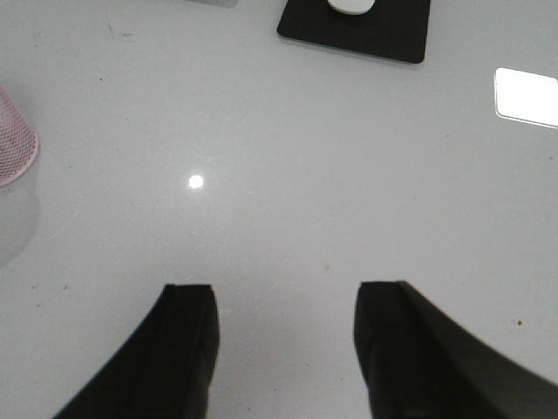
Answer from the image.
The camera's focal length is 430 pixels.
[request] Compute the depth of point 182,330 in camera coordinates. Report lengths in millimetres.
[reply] Approx. 89 mm.
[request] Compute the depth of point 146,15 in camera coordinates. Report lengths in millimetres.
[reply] Approx. 484 mm.
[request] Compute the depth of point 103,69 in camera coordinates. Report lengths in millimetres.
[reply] Approx. 438 mm.
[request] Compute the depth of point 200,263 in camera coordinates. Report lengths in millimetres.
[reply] Approx. 339 mm.
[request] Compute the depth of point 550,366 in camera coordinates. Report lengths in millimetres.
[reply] Approx. 312 mm.
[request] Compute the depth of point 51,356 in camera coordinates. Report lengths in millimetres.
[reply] Approx. 299 mm.
